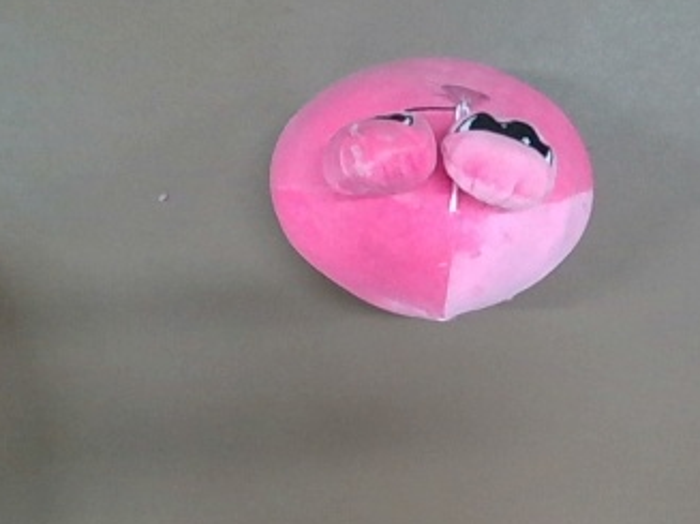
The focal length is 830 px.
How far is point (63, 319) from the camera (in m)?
0.596
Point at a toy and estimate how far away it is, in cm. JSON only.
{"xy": [429, 180], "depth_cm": 40.5}
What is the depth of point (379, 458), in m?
0.615
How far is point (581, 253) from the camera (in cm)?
57.8
